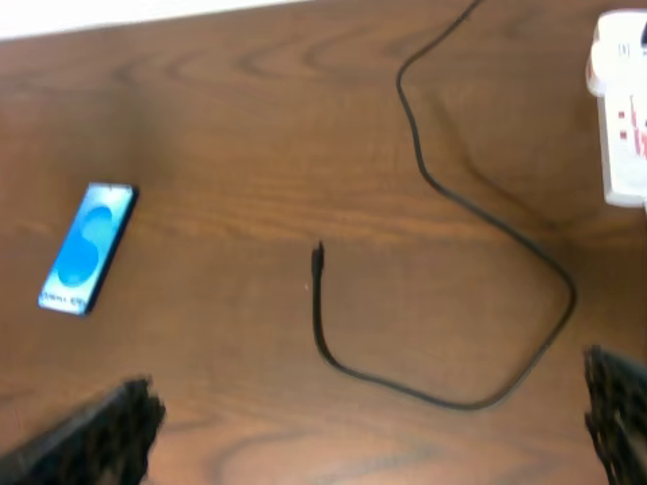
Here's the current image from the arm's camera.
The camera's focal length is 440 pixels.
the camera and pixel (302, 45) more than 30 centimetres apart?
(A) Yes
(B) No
(A)
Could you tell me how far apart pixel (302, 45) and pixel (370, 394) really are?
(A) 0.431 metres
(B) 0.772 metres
(A)
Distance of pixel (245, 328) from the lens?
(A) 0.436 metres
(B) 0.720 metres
(A)
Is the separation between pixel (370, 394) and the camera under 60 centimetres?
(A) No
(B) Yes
(B)
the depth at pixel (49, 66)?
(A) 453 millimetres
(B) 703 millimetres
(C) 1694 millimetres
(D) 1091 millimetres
(B)
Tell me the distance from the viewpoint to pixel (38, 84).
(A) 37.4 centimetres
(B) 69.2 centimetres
(B)
